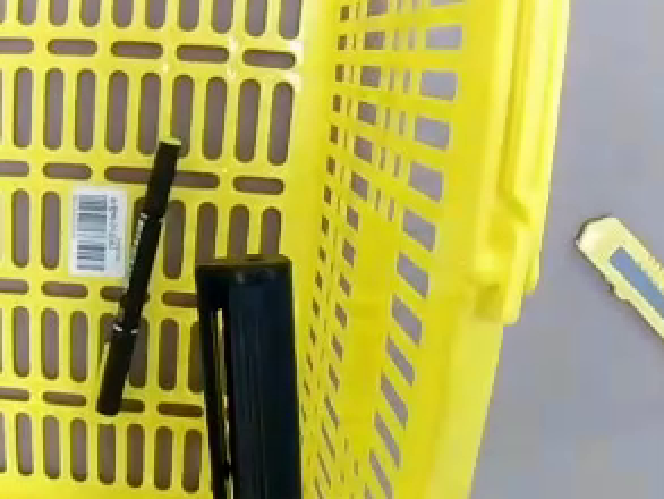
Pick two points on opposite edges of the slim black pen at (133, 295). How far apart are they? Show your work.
Real size ≈ 12.5 cm
Edges: (106, 413), (169, 141)
Size in pixels = √((169 - 106)² + (413 - 141)²) = 279 px
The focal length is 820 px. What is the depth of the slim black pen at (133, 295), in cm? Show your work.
Distance = focal length · real size / size in pixels = 820 · 12.5 / 279 = 36.7 cm
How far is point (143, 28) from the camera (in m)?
0.319
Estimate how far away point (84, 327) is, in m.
0.368
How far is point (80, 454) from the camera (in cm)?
39.2
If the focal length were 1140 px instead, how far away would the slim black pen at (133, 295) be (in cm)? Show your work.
Distance = focal length · real size / size in pixels = 1140 · 12.5 / 279 = 51.1 cm
